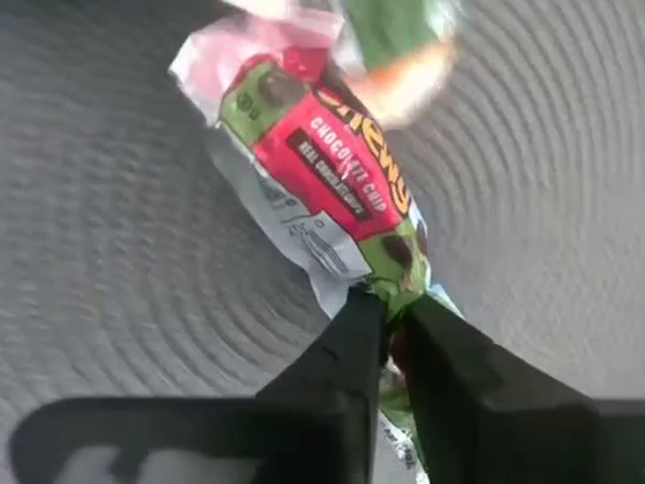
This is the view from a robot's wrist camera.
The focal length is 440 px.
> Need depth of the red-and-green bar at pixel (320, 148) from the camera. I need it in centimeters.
8.1 cm
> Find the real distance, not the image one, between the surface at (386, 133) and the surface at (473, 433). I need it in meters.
0.079 m
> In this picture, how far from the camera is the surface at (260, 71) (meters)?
0.082 m
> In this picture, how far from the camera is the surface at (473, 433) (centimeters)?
6.0 cm
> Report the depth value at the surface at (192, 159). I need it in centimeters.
10.5 cm
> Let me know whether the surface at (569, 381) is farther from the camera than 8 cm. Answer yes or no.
Yes
